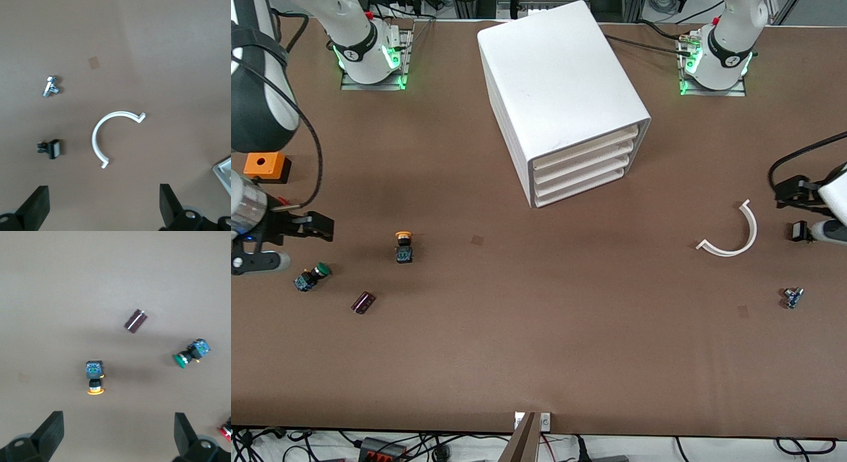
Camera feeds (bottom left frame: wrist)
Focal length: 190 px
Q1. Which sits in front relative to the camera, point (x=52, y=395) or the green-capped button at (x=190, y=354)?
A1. That's the green-capped button at (x=190, y=354).

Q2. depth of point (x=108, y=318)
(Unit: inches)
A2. Maybe 17.8 in.

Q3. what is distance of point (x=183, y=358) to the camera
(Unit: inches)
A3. Close to 16.6 in.

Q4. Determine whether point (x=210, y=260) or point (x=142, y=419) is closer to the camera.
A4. Looks like point (x=210, y=260).

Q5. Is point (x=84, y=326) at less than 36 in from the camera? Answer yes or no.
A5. Yes

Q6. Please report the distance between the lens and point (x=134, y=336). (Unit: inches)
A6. Around 17.8 in.

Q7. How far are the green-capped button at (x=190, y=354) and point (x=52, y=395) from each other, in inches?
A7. Looks like 14.2 in.

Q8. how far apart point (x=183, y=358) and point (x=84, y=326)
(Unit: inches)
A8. About 9.6 in apart.

